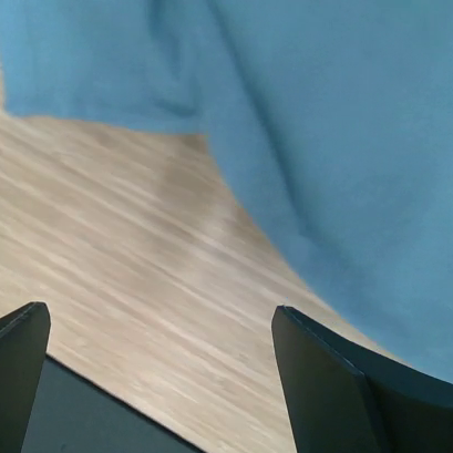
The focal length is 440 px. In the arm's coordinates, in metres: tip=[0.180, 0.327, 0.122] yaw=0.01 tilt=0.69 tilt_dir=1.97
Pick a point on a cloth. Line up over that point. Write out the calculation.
Cloth: at (357, 116)
Going straight down, the gripper lands at: (218, 248)
Offset right in the image ~ 0.067 m
Offset up in the image ~ 0.072 m
Image right, in the arm's axes = (cos(yaw), sin(yaw)) = (cos(0.01), sin(0.01)) = (1.000, 0.010)
Image up, in the arm's axes = (-sin(yaw), cos(yaw)) = (-0.010, 1.000)
Move = offset right * image right + offset up * image up = 0.067 * (1.000, 0.010) + 0.072 * (-0.010, 1.000) = (0.066, 0.073) m
Goal = tip + move = (0.180, 0.327) + (0.066, 0.073) = (0.246, 0.400) m
Distance to move = sqrt(0.066**2 + 0.073**2) = 0.098 m
Lined up already (within 0.02 m)? 0.098 >= 0.02, so no
